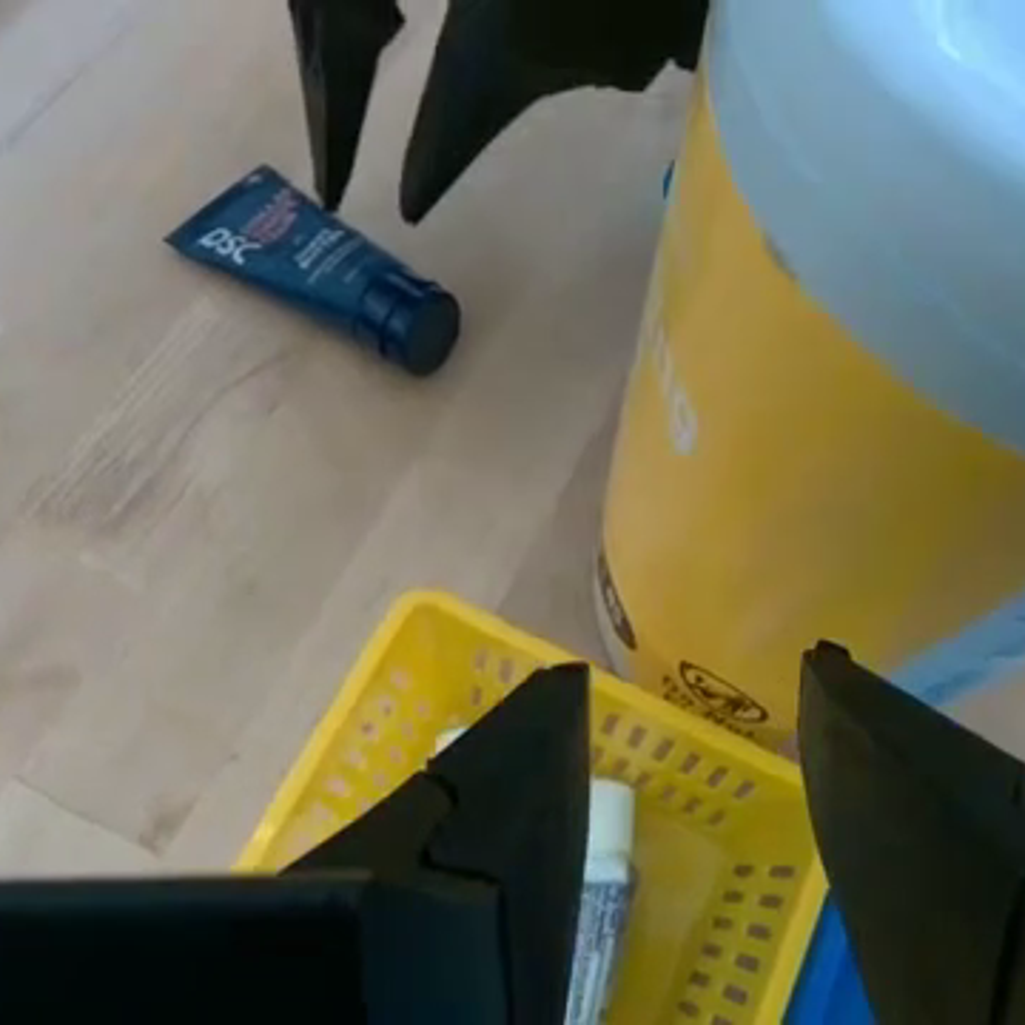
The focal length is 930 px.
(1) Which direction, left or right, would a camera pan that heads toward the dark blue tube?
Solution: Left
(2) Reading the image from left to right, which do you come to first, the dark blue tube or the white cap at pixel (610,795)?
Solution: The dark blue tube
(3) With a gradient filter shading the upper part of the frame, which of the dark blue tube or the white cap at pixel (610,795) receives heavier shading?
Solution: The dark blue tube
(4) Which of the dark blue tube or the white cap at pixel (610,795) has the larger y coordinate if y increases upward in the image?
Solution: The dark blue tube
